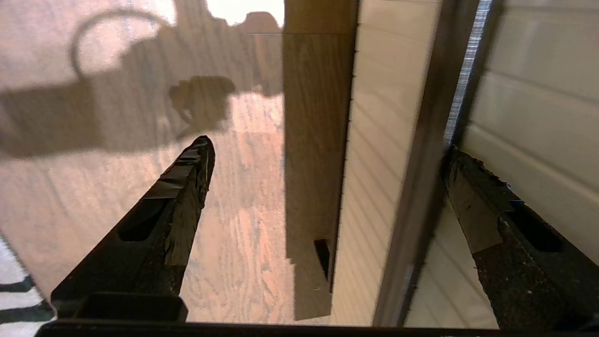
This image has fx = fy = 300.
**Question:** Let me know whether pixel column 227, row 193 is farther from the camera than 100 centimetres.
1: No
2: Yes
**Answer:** 1

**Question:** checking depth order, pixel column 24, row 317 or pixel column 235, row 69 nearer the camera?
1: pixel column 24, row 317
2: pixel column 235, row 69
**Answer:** 2

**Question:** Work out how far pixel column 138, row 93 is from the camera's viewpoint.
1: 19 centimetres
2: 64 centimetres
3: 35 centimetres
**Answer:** 3

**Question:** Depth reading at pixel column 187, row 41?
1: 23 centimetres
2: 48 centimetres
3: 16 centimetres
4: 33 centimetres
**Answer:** 4

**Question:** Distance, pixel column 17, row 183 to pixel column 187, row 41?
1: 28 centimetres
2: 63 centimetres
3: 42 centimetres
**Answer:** 1

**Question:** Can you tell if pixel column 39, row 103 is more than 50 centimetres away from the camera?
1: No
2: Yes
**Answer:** 1

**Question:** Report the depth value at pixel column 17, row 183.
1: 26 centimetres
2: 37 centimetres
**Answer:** 2

